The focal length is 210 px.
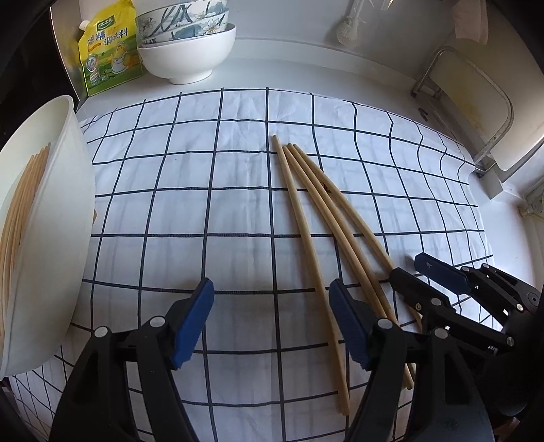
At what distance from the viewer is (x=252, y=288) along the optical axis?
12.9cm

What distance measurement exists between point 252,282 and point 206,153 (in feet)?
0.376

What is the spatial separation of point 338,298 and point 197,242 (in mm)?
97

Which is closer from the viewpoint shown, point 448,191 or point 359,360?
point 359,360

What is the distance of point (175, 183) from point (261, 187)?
7.0 cm

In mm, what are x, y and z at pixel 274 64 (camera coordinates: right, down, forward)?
(5, -270, 266)

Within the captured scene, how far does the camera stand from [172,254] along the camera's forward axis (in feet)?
0.430

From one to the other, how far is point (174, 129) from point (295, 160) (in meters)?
0.121

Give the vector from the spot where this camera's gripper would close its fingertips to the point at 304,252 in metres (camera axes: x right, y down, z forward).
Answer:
(0.023, -0.018, 0.013)

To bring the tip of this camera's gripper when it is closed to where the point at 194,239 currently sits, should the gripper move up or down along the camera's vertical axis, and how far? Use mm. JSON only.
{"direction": "up", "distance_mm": 27}

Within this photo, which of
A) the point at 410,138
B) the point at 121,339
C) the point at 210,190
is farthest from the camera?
the point at 410,138

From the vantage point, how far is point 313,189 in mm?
161

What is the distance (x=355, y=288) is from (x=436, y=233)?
11.9 centimetres

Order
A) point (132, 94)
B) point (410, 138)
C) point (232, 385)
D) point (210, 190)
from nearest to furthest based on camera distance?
point (232, 385) < point (210, 190) < point (410, 138) < point (132, 94)

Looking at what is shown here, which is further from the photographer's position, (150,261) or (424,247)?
(424,247)

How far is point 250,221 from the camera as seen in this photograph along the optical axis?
0.484ft

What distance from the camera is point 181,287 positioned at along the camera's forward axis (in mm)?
123

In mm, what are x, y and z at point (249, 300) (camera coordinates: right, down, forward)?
(-14, 46, 126)

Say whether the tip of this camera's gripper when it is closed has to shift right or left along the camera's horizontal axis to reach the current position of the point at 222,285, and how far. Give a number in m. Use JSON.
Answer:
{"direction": "left", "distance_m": 0.031}

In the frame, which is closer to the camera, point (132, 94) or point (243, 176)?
point (243, 176)

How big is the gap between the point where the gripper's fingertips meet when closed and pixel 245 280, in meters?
0.017

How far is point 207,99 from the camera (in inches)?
7.04

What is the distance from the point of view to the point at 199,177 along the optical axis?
0.517 feet

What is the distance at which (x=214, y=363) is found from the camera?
4.20 inches

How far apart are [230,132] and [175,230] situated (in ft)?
0.341

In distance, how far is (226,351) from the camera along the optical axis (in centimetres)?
11.1

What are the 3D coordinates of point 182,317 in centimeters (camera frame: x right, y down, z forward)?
(-3.8, 3.8, 7.8)
